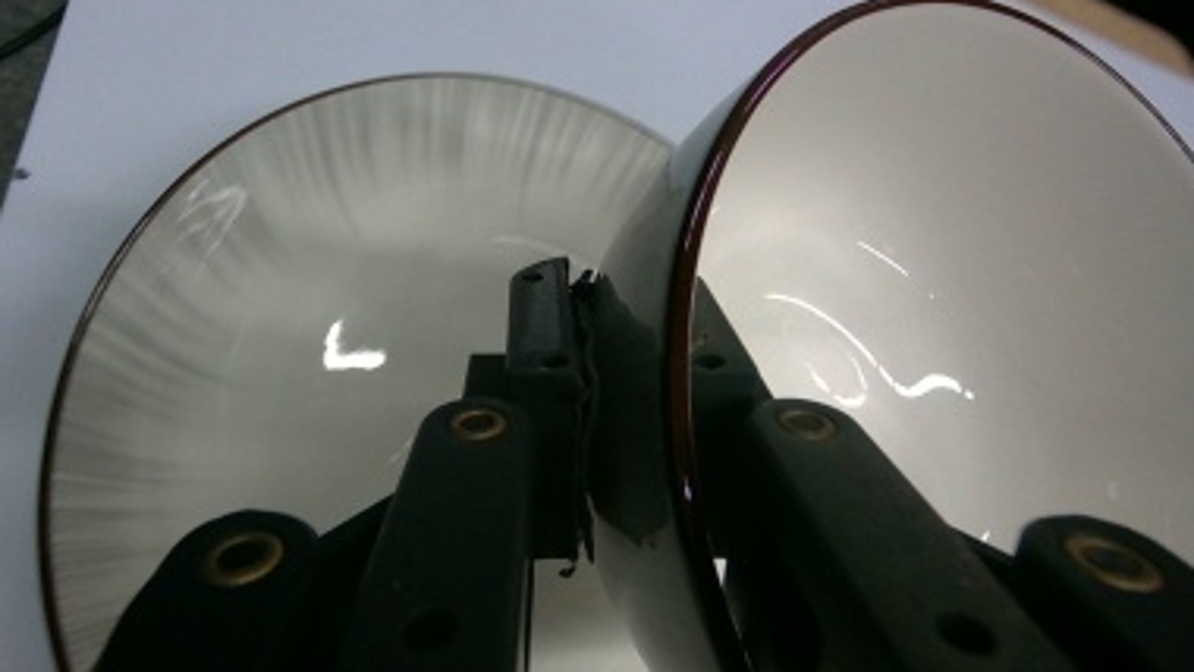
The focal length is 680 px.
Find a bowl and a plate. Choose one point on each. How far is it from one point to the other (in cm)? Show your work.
Bowl: pixel (953, 233), depth ≈ 16.3 cm
Plate: pixel (296, 277), depth ≈ 15.4 cm
Difference across the image ≈ 15.5 cm
Depth difference = 16.3 − 15.4 = 0.9 cm
Straight-line distance = √(difference across the image² + depth difference²) = √(15.5² + 0.9²) = 15.5 cm
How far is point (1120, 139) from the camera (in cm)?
13.5
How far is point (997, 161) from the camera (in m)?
0.150
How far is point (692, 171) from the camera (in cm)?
8.9
